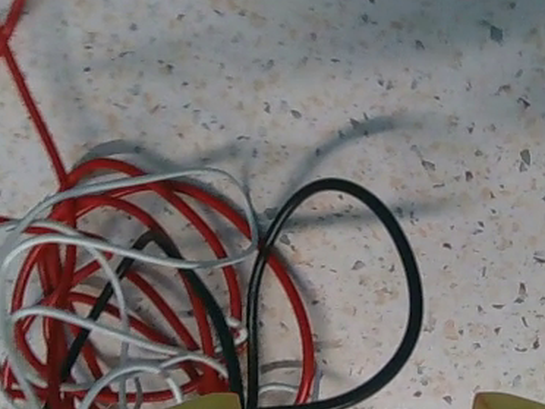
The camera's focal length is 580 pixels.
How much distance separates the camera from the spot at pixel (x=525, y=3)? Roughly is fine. 13 centimetres
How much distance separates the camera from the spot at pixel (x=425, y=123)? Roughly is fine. 15 centimetres
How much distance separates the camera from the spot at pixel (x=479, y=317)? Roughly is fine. 15 centimetres
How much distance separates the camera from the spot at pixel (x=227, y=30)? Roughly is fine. 17 centimetres
